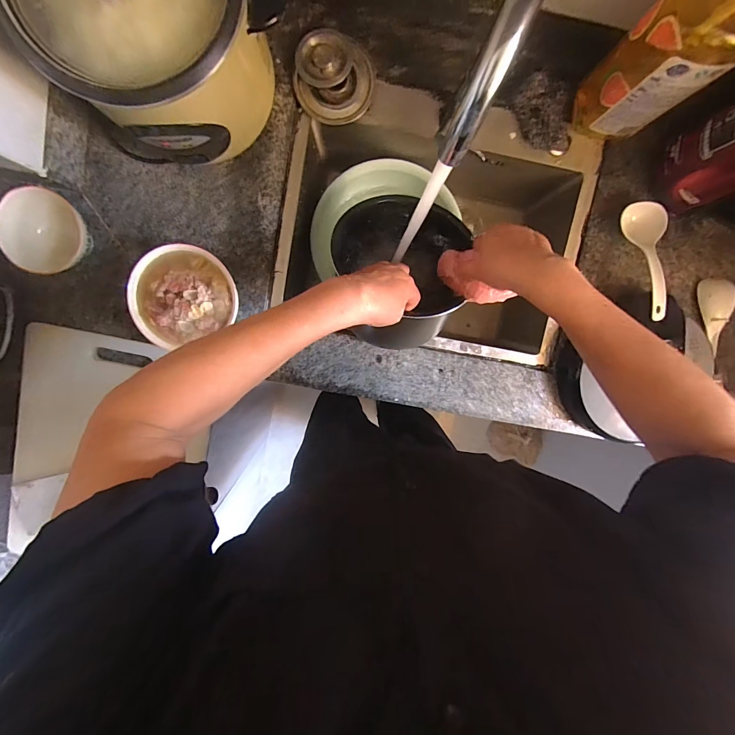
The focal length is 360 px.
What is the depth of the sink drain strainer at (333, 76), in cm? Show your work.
Edge pixels: (333, 29), (333, 126)
Physical size ≈ 14.6 cm
Size in pixels = 126 - 29 = 97 px
Distance from the camera = focal length · physical size / size in pixels = 360 · 14.6 / 97 = 54.2 cm
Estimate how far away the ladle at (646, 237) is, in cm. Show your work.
Edge pixels: (652, 201), (652, 321)
Physical size ≈ 18.7 cm
Size in pixels = 321 - 201 = 120 px
Distance from the camera = focal length · physical size / size in pixels = 360 · 18.7 / 120 = 56.1 cm
